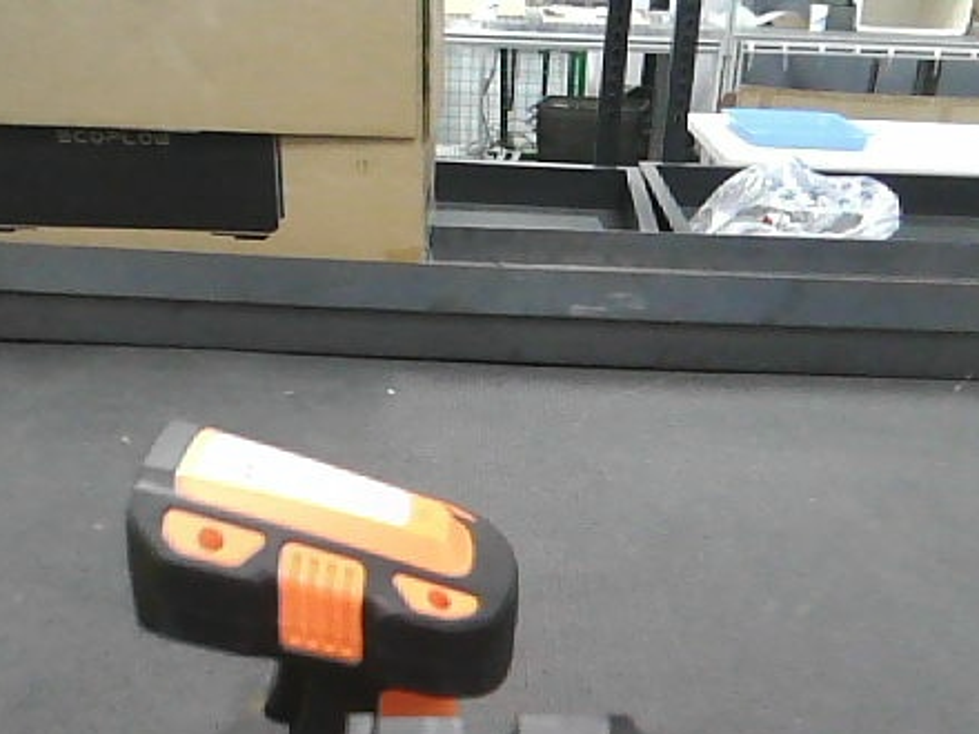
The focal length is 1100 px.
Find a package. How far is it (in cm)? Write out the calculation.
Position in the image: (768, 199)
Edge pixels: (714, 195), (898, 201)
Apparent size = sqrt((898 - 714)^2 + (201 - 195)^2) = 184 px
Physical size: about 23.6 cm
Distance = focal length * physical size / apparent size = 1100 * 23.6 / 184 = 141.1 cm
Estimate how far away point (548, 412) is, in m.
0.783
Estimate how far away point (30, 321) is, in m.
0.868
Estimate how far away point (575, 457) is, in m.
0.721
